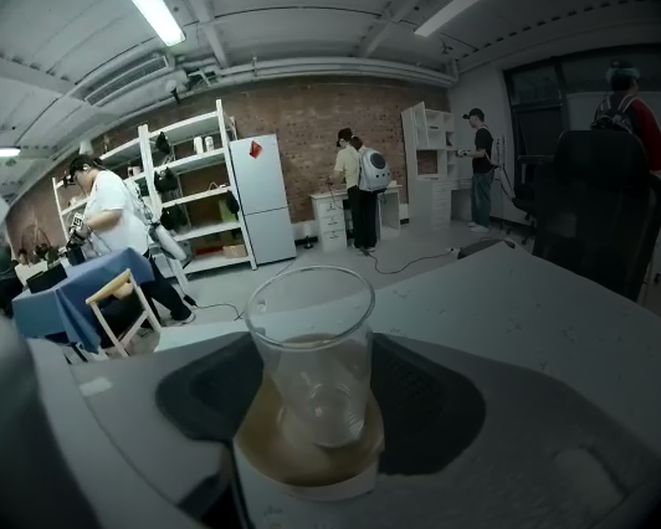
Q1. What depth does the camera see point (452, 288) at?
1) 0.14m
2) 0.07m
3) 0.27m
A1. 3

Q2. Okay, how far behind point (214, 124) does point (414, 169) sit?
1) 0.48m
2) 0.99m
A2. 2

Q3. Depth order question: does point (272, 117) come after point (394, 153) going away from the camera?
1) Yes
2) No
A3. 2

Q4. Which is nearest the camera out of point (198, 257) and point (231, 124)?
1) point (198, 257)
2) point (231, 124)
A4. 2

